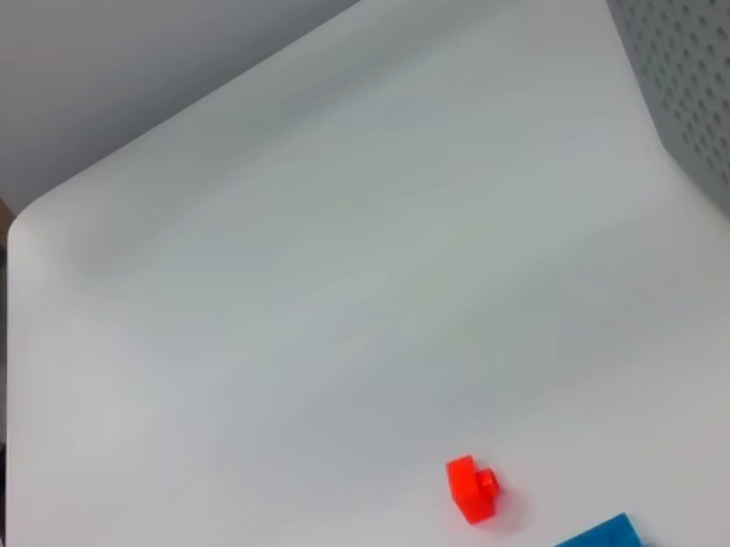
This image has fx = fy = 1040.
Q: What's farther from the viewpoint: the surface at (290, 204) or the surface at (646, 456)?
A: the surface at (290, 204)
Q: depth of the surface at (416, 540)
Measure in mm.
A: about 355 millimetres
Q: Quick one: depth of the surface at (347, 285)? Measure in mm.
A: about 475 millimetres
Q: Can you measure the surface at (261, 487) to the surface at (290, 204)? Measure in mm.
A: about 185 millimetres
